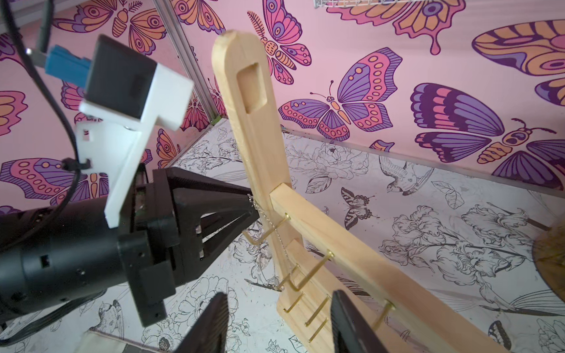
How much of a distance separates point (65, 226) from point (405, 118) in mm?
546

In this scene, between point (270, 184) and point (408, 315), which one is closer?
point (408, 315)

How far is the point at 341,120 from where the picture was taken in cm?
56.4

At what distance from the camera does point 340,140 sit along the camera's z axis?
0.606 m

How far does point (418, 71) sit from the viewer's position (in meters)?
0.413

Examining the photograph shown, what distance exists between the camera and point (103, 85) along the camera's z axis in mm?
106

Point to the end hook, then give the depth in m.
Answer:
(268, 232), 0.189 m

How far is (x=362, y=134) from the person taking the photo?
55.9 centimetres

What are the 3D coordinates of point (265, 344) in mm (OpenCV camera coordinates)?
(-26, 240, 333)

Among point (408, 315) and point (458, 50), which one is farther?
point (458, 50)

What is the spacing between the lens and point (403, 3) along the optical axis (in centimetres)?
35.9

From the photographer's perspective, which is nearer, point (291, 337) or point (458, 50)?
point (291, 337)

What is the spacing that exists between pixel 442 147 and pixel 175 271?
0.547 meters

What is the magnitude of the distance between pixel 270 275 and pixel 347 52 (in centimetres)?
43.4

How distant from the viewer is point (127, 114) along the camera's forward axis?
115 mm

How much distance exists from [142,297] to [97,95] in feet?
0.334

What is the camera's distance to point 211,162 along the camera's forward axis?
24.63 inches

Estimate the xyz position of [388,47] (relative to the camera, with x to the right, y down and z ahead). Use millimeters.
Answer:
(194, -221, 411)
